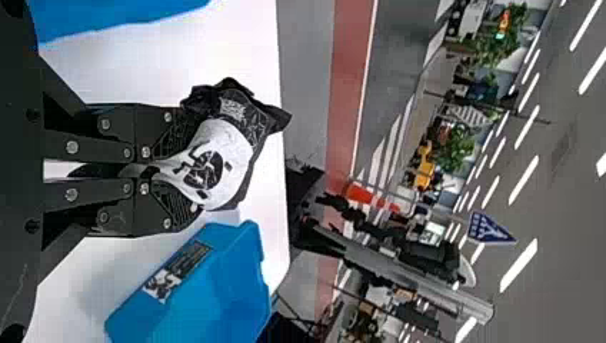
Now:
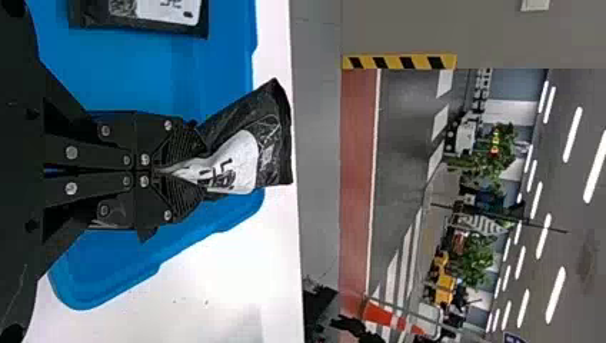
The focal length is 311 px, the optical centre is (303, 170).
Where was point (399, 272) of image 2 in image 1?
[383, 159]
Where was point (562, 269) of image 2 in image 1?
[536, 158]
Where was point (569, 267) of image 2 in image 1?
[543, 157]
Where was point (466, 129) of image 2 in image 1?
[475, 9]
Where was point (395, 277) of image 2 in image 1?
[379, 164]
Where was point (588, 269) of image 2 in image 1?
[560, 158]
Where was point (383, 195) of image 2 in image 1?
[377, 78]
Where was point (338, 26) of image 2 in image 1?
out of view
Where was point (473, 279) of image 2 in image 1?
[451, 167]
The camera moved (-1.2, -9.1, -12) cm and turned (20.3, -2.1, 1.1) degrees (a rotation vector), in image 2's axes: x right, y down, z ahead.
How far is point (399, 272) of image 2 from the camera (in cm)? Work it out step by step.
In image 1: (383, 159)
Lens distortion: small
With the camera's turn undone = (383, 159) rotated by (-20.3, 2.1, -1.1) degrees = (401, 271)
Shift in x = 401 - 399 = 2 px, too small to triangulate
Depth ~ 570.0 cm
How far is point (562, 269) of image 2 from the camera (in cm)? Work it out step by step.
In image 1: (536, 158)
Lens distortion: small
With the camera's turn undone = (536, 158) rotated by (-20.3, 2.1, -1.1) degrees = (567, 268)
Shift in x = 567 - 562 = 5 px, too small to triangulate
Depth ~ 581.0 cm
